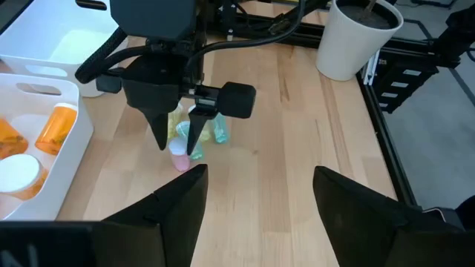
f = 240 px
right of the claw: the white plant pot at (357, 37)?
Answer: yes
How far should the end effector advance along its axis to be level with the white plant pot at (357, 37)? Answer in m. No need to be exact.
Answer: roughly 0.38 m
